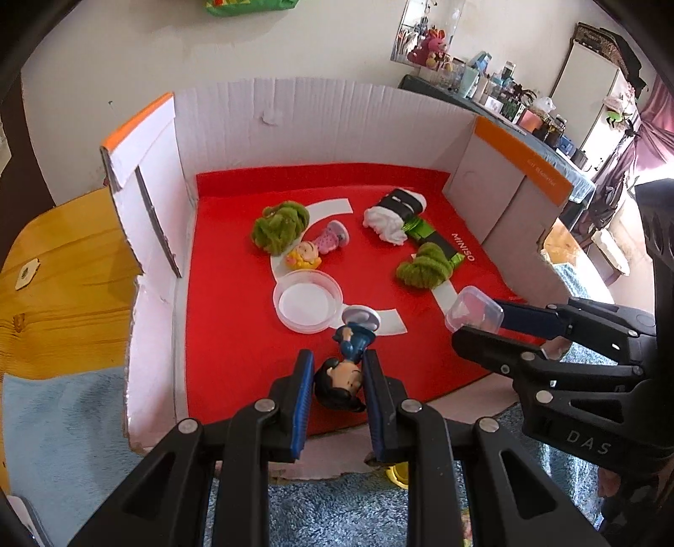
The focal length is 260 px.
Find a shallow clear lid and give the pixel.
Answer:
(308, 301)

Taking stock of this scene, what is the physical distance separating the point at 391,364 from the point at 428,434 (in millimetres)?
81

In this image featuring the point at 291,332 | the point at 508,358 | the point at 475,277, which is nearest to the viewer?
the point at 508,358

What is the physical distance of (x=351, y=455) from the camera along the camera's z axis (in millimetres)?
86

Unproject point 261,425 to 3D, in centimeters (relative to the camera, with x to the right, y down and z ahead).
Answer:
(-2.3, 4.1, 6.9)

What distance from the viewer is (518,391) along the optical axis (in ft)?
0.276

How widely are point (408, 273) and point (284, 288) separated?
84 millimetres

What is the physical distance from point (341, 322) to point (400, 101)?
0.626 ft

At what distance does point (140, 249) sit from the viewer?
0.337 ft

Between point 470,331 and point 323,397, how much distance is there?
0.081 meters

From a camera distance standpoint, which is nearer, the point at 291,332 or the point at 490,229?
the point at 291,332

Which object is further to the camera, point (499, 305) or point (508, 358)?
point (499, 305)

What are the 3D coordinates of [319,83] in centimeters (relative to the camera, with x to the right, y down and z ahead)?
(-1.4, -16.0, 15.1)

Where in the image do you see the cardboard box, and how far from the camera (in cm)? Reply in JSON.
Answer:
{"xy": [320, 118], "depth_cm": 17.5}

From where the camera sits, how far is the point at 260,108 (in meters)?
0.154

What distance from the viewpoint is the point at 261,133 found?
17.1 cm

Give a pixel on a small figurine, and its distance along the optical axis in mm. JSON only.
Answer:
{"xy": [343, 370], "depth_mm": 105}

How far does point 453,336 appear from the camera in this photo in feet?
0.428

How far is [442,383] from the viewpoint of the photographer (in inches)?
5.45

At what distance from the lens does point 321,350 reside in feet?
0.470
